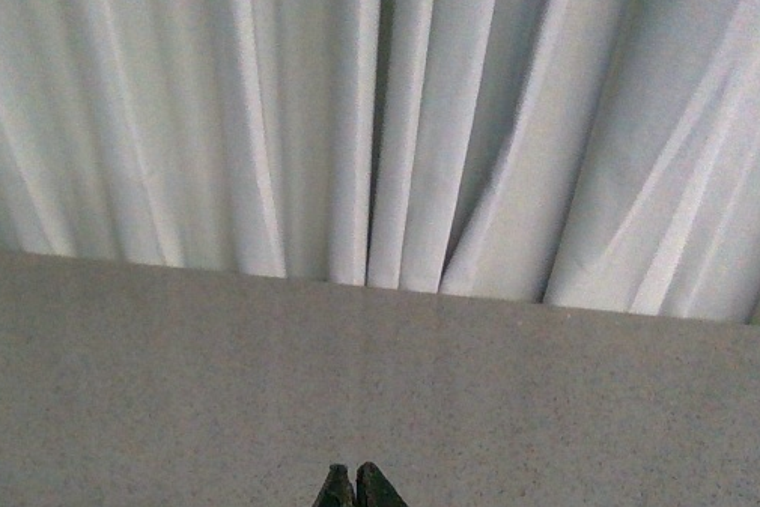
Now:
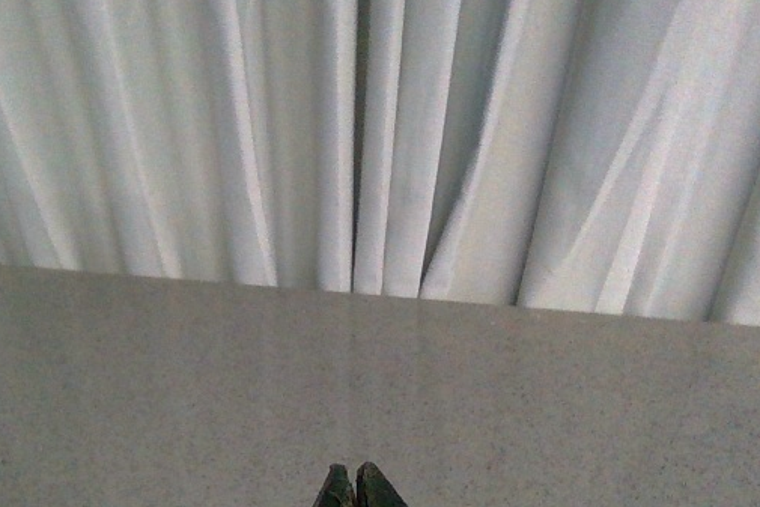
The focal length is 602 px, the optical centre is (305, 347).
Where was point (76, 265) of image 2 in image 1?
[68, 250]
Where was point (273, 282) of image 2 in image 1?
[281, 272]
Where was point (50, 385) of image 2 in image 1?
[40, 389]
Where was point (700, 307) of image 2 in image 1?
[744, 309]
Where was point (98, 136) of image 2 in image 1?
[92, 112]
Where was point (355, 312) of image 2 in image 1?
[370, 308]
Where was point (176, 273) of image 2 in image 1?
[177, 259]
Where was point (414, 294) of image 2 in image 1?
[434, 288]
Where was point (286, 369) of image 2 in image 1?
[297, 373]
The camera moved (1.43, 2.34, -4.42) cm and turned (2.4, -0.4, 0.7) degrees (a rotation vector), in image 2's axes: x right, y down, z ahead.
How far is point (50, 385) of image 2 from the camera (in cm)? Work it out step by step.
Match in image 1: (40, 389)
Lens distortion: small
Without the rotation = (40, 389) rotated by (-2.4, 0.4, -0.7) degrees = (45, 417)
Disparity in y = 417 - 385 = 32 px
Pixels from centre = 417 - 347 = 70 px
Depth = (focal length * move down - pixels from centre * move ahead) / disparity = (602 * 2.34 - 70 * (-4.42)) / 32 = (1408.68 - (-309.4)) / 32 = 1718.08 / 32 = 53.7 cm
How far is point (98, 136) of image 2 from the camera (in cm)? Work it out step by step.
Match in image 1: (92, 112)
Lens distortion: small
Without the rotation = (92, 112) rotated by (-2.4, 0.4, -0.7) degrees = (97, 144)
Disparity in y = 144 - 136 = 8 px, too small to triangulate
Depth: about 64.5 cm
